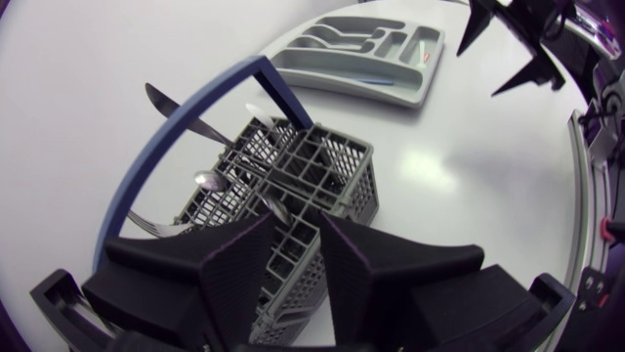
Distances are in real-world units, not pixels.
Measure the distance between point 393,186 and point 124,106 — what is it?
0.639m

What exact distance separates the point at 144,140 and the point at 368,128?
0.581 metres

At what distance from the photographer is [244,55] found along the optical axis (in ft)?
2.213

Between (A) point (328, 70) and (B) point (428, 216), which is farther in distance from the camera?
(A) point (328, 70)

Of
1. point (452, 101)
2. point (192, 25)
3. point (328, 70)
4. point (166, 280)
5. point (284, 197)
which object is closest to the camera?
point (166, 280)

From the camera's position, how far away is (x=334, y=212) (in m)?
0.152

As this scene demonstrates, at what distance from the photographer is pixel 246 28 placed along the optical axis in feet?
2.097

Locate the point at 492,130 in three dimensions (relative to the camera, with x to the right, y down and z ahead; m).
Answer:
(0.289, -0.044, 0.244)

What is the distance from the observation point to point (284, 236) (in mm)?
154

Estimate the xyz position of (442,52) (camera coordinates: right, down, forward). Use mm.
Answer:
(309, -237, 377)

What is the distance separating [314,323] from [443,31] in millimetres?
598

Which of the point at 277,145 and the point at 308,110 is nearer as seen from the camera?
the point at 277,145

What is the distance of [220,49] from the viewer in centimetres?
60.0

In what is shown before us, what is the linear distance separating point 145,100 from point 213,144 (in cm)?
26.1

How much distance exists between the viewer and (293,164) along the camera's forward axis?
0.195m

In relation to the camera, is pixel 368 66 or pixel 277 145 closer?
pixel 277 145

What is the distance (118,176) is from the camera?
1.534 feet

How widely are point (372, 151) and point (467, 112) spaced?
0.810ft

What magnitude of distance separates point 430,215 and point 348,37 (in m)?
0.465

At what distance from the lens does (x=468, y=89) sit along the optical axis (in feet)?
0.987

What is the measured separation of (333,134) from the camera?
0.625 ft

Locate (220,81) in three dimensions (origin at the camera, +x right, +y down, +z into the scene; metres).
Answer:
(-0.054, -0.050, 0.130)

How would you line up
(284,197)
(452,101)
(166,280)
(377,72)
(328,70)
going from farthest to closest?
(328,70) > (377,72) > (452,101) > (284,197) > (166,280)
